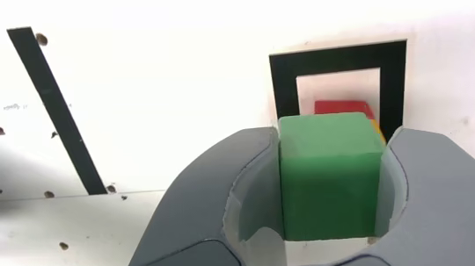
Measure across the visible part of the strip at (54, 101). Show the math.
Actual size ≈ 14.8 cm
Opposite edges: (18, 29), (100, 193)
Size in pixels = √((100 − 18)² + (193 − 29)²) = 183 px
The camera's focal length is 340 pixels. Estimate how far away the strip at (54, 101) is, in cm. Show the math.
Depth = focal length × actual size / size in pixels = 340 × 14.8 / 183 = 27.5 cm
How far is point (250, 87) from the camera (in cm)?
26.2
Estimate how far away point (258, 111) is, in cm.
27.1
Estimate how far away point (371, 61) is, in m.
0.247
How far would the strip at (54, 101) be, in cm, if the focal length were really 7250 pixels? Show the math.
Depth = focal length × actual size / size in pixels = 7250 × 14.8 / 183 = 586.3 cm
